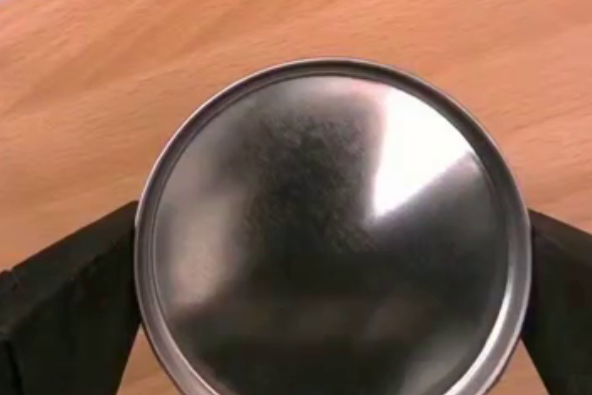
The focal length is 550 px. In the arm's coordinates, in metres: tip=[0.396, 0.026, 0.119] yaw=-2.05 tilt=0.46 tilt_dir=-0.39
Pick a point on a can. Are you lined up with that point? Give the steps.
Can: at (333, 240)
Spot straight below the gripper: (325, 225)
Gap right in the image: about 0.000 m
Gap up in the image: about -0.002 m
Image right, in the arm's axes = (cos(yaw), sin(yaw)) = (cos(-2.05), sin(-2.05)) = (-0.461, -0.887)
Image up, in the arm's axes = (-sin(yaw), cos(yaw)) = (0.887, -0.461)
Move = gap right * image right + gap up * image up = 0.000 * (-0.461, -0.887) + (-0.002) * (0.887, -0.461) = (-0.002, 0.001) m
Goal = tip + move = (0.396, 0.026) + (-0.002, 0.001) = (0.394, 0.027) m
Distance to move = sqrt((-0.002)^2 + 0.001^2) = 0.002 m
Lined up (within 0.02 m)? 0.002 < 0.02, so yes
